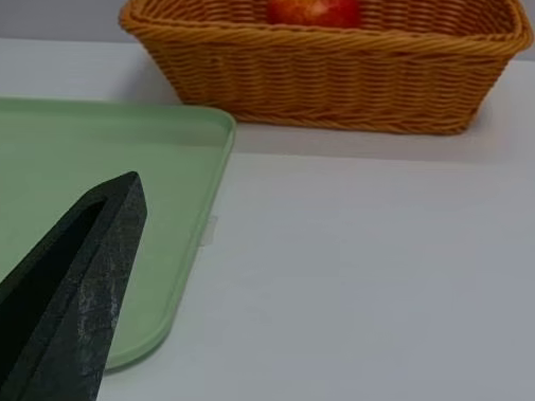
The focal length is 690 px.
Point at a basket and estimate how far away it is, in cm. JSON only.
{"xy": [398, 74], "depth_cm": 48.1}
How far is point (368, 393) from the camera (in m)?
0.318
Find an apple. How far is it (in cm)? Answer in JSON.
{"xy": [309, 0], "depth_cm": 54.1}
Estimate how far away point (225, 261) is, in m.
0.390
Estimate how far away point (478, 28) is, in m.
0.589
